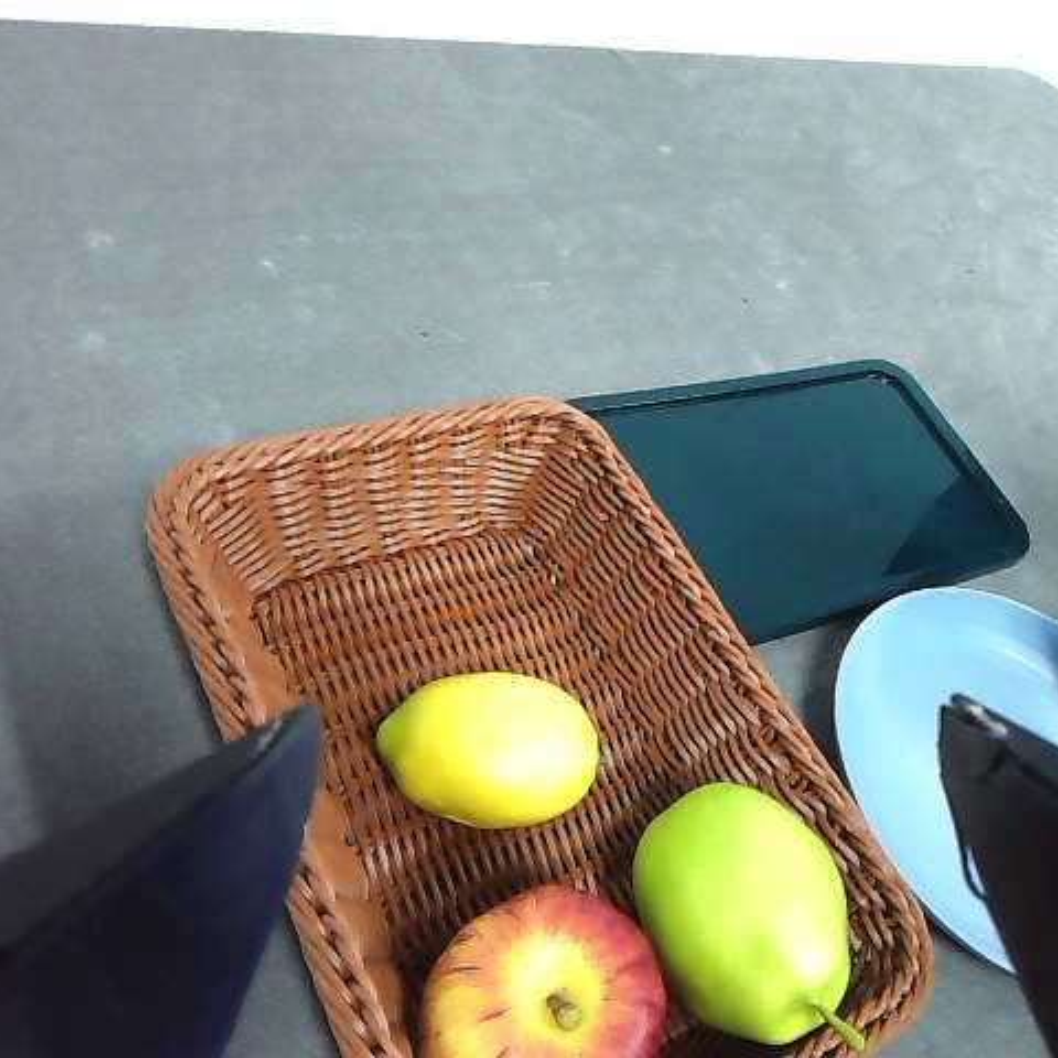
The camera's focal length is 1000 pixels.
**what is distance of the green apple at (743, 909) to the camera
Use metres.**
0.324 m

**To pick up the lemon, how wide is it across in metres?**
0.054 m

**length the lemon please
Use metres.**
0.080 m

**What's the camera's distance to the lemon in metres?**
0.348 m

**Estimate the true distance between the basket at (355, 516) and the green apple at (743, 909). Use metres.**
0.229 m

